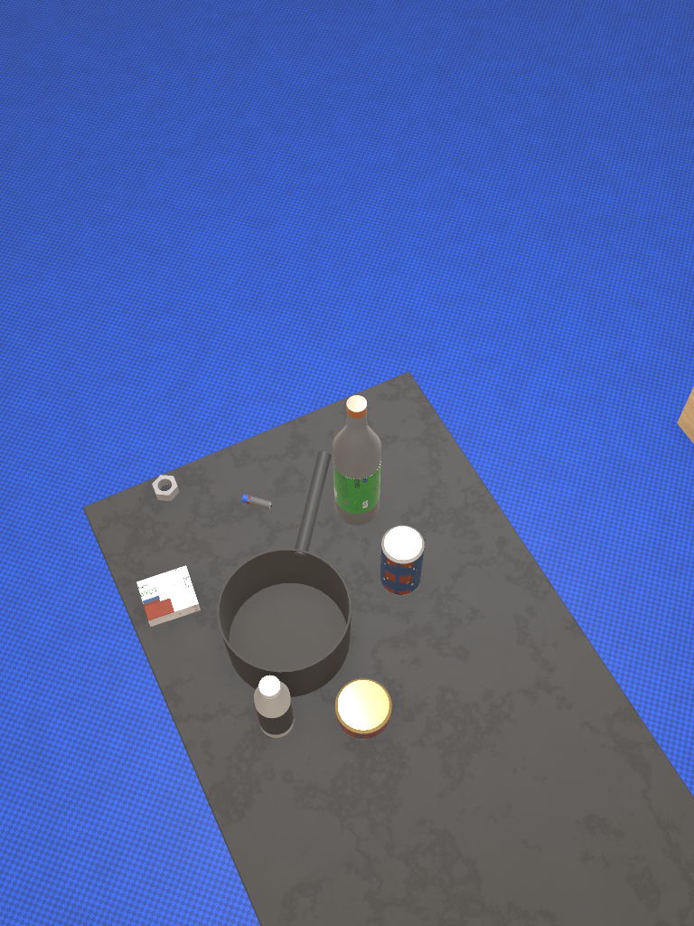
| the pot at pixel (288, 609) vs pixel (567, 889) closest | pixel (567, 889) |
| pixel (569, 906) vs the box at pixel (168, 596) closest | pixel (569, 906) |
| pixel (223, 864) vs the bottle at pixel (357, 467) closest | the bottle at pixel (357, 467) |
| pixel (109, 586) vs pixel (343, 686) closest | pixel (343, 686) |
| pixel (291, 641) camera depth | 1.66 m |
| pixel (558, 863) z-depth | 1.48 m |
